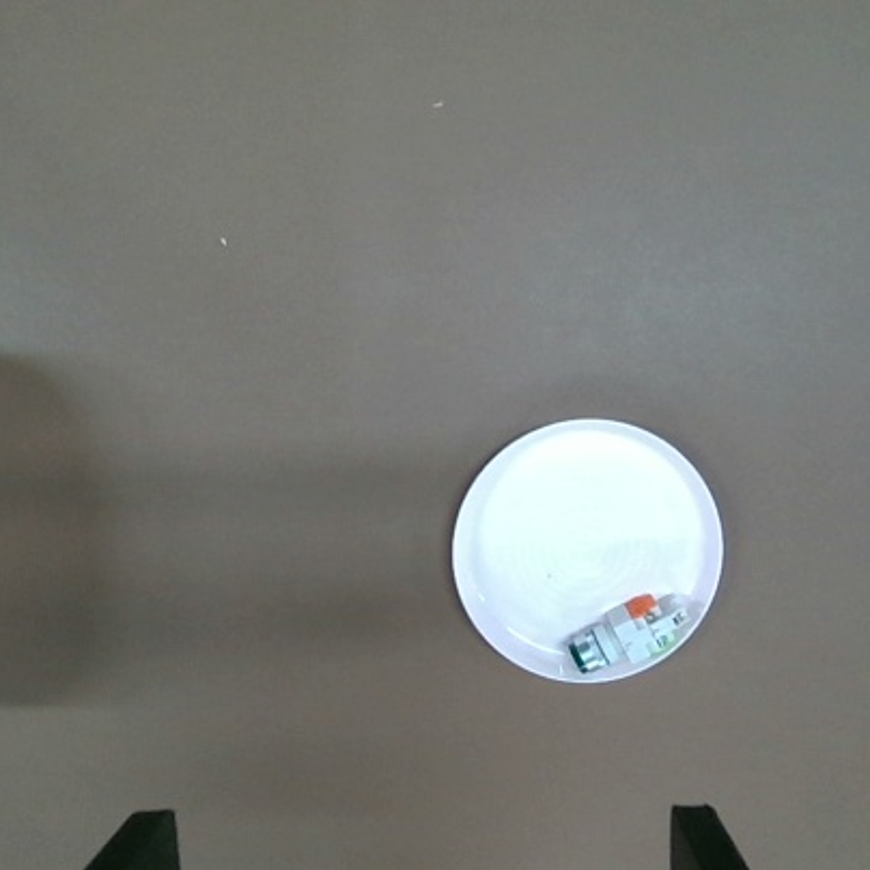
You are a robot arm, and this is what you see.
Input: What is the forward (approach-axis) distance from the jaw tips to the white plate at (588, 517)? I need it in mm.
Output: 419
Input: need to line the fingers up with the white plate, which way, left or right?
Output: right
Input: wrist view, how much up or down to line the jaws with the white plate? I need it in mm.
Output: up: 13
